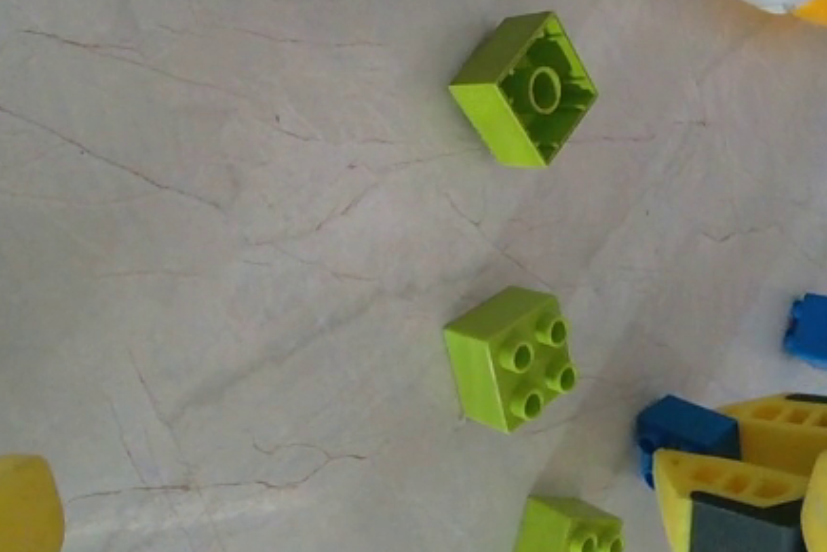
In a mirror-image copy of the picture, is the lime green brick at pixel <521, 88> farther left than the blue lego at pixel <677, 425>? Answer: no
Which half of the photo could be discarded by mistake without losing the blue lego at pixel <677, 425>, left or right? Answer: left
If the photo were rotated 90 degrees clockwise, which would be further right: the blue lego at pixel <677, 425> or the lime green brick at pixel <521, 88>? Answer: the lime green brick
